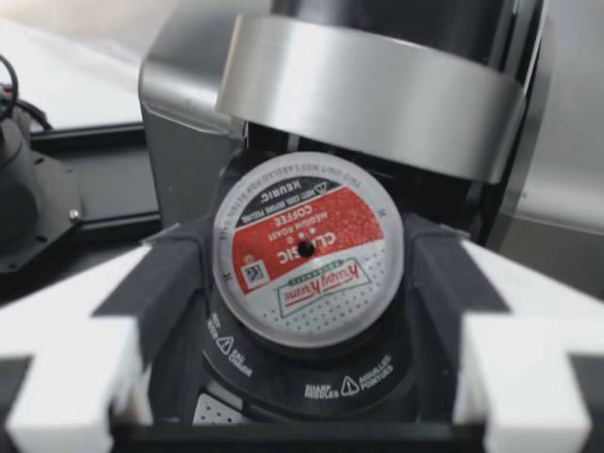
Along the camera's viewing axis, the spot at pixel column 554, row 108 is twenty-six centimetres out.
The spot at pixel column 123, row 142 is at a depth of seventy-two centimetres.
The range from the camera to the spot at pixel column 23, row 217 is fifty-five centimetres.
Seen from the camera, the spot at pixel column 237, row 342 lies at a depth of twenty centimetres.
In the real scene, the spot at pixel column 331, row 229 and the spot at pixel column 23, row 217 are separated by fifty-one centimetres, point to point.
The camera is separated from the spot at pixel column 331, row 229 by twelve centimetres.
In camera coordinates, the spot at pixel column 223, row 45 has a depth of twenty-eight centimetres.
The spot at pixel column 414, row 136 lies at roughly seventeen centimetres from the camera.
